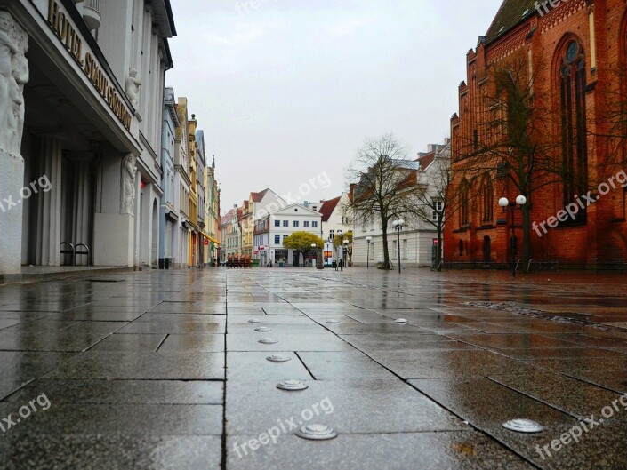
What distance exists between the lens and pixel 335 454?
5.55 ft

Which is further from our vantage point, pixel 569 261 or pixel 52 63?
pixel 569 261

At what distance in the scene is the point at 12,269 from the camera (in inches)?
356

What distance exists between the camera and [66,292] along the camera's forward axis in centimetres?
814

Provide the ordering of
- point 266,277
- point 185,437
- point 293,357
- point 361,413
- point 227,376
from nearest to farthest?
point 185,437, point 361,413, point 227,376, point 293,357, point 266,277

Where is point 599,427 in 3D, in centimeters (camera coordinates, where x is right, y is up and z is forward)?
(114, -77, 204)

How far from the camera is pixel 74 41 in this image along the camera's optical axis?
1163cm

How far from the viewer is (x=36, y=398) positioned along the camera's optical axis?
219 cm

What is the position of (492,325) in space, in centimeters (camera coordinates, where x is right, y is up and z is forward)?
(191, -97, 548)

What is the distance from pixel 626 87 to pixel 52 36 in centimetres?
2246

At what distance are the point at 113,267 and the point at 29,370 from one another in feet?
49.2

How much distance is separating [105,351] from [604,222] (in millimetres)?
34206

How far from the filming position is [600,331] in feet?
16.8

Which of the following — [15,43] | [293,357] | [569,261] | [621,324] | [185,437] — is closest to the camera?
[185,437]

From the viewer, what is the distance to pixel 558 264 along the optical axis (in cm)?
3412

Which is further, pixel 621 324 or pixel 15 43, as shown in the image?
pixel 15 43

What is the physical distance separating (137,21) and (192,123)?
106 feet

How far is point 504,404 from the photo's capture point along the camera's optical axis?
91.6 inches

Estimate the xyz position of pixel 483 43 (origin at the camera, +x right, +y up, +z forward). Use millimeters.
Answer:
(14620, 16543, 44165)

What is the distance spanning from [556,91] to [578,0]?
5893 mm

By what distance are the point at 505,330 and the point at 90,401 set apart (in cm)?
406

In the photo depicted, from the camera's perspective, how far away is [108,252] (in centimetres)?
1828

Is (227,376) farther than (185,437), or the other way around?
(227,376)
